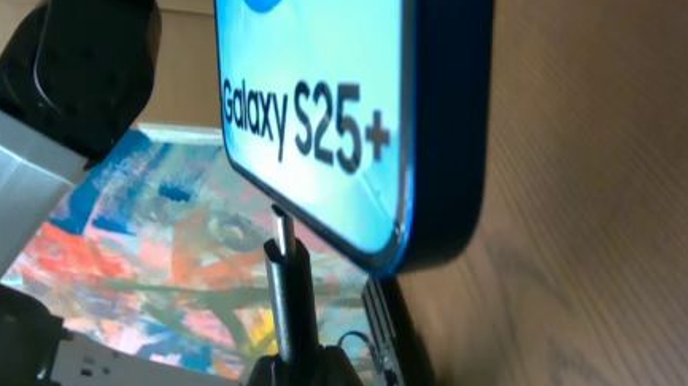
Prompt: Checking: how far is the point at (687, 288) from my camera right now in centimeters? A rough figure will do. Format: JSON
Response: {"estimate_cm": 28}

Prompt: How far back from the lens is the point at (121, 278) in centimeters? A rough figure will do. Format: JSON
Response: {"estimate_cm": 109}

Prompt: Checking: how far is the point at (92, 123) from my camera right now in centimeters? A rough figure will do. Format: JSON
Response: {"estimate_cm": 22}

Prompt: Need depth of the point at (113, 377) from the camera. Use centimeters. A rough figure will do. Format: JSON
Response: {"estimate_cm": 35}

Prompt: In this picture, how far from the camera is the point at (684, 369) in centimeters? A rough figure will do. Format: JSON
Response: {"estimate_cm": 28}

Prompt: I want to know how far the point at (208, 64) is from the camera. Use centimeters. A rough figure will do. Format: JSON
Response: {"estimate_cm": 81}

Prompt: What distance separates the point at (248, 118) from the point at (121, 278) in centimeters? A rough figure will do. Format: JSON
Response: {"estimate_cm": 113}

